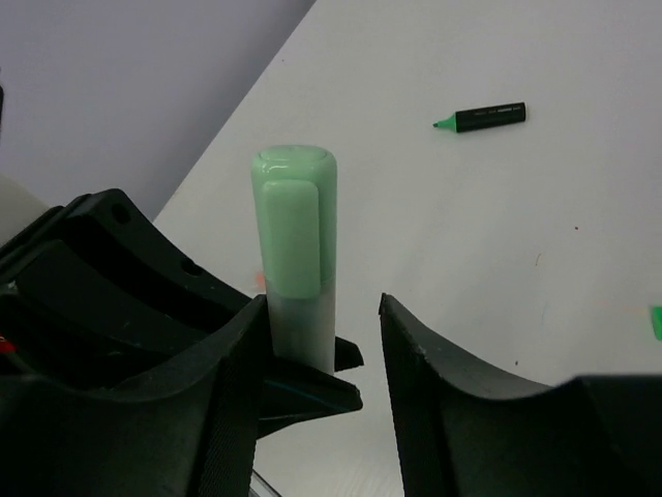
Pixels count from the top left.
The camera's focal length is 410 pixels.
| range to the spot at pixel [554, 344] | 13.2 in |
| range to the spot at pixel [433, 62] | 21.3 in |
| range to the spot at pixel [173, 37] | 24.2 in |
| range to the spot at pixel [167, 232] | 23.9 in |
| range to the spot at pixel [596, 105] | 16.4 in |
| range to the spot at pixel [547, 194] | 15.6 in |
